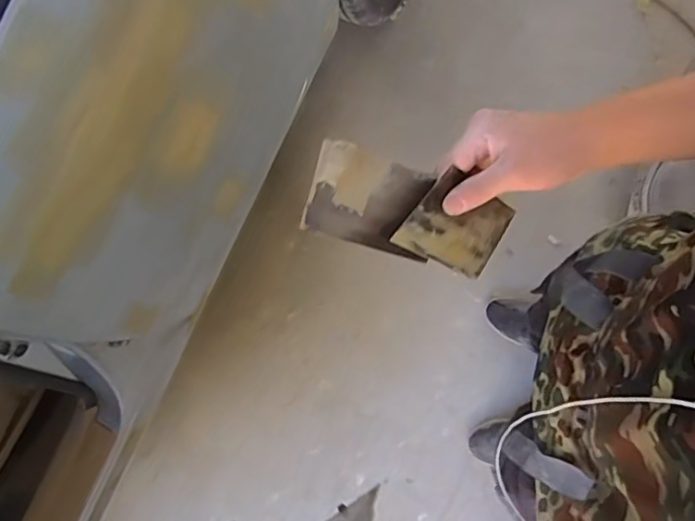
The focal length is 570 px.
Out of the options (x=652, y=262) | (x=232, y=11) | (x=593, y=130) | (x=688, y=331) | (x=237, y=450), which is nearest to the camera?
(x=688, y=331)

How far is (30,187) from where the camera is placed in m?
0.73

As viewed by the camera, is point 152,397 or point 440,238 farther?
point 152,397

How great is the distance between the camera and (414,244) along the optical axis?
0.45m

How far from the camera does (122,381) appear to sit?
1.09 meters

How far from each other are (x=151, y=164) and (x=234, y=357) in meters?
0.72

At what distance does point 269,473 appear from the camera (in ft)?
4.79

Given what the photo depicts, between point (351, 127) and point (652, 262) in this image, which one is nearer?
point (652, 262)

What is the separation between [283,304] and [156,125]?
0.68 meters

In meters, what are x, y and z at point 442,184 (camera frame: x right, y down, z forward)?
(0.075, -0.060, 0.448)

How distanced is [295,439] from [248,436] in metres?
0.13

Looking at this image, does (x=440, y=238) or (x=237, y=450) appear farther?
(x=237, y=450)

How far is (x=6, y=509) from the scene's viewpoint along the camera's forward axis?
1.28 meters

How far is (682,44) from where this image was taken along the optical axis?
1.40 meters

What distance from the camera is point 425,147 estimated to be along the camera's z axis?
5.116 ft

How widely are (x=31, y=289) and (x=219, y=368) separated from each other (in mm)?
822

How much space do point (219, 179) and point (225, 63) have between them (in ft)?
0.75

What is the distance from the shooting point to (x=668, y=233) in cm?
55.0

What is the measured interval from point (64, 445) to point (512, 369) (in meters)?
1.13

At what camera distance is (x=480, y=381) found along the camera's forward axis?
4.521ft

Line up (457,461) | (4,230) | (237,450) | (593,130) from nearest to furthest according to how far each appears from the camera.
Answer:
(593,130) < (4,230) < (457,461) < (237,450)

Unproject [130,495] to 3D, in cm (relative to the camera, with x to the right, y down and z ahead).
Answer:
(-56.9, 61.8, 150.2)

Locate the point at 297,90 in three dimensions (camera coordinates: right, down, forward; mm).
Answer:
(-108, -367, 1225)
